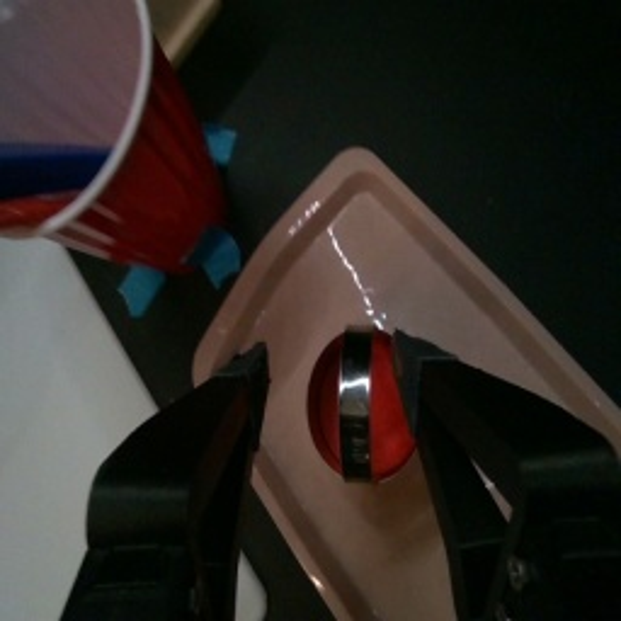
What's the depth of the red cup near (175, 175) in this frame? Reply in plain English.
170 mm.

When you look at this picture and think about how far things are from the camera, which would you say is nearer, the spot at pixel (178, 331) or the spot at pixel (573, 389)? Reply in plain English.
It looks like the spot at pixel (573, 389) is nearer.

Please report the distance between the lens and the black table near (462, 110). Reply in plain English.
I'd say 213 mm.

Which is farther away in this picture, the pale pink plate near (462, 340) or the spot at pixel (13, 248)? Reply in plain English.
It would be the spot at pixel (13, 248).

distance from camera to the spot at pixel (583, 246)? Reply in plain English.
Maybe 187 mm.

As seen in the photo, which lies farther from the camera: the spot at pixel (580, 333) or the spot at pixel (144, 510)? Reply in plain English.
The spot at pixel (580, 333) is deeper.

What's the depth of the spot at pixel (600, 260) in this frame? Reply in plain English.
The depth is 184 mm.

